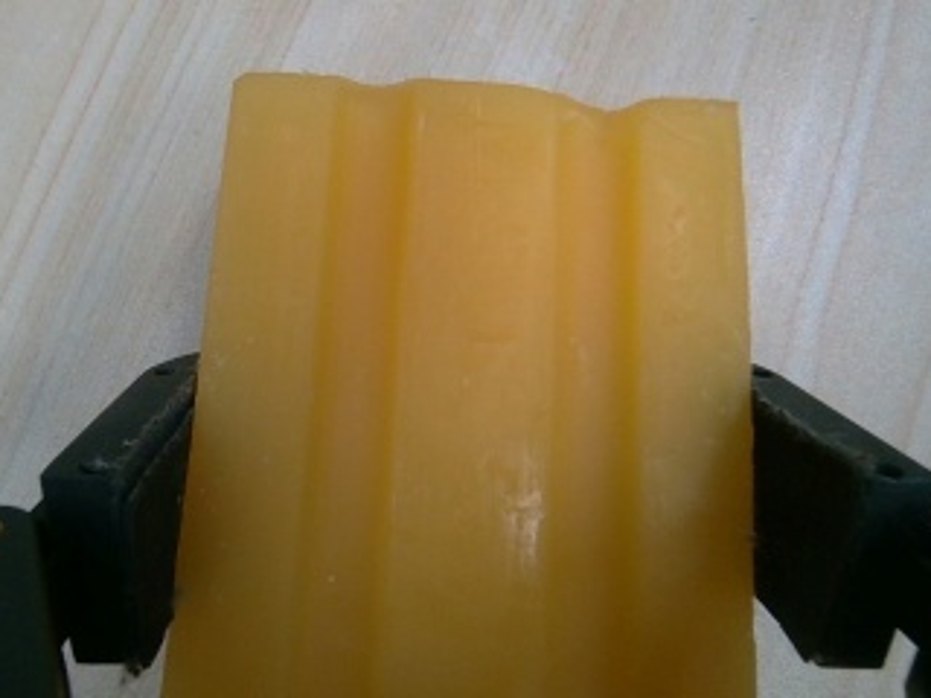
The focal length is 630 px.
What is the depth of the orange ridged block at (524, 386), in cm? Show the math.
Physical size ~ 6.3 cm
Edges: (199, 386), (746, 386)
Apparent size = 746 - 199 = 547 px
Depth = focal length * physical size / apparent size = 630 * 6.3 / 547 = 7.3 cm
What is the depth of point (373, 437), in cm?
7.0
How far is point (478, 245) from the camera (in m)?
0.072
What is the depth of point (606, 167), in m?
0.088
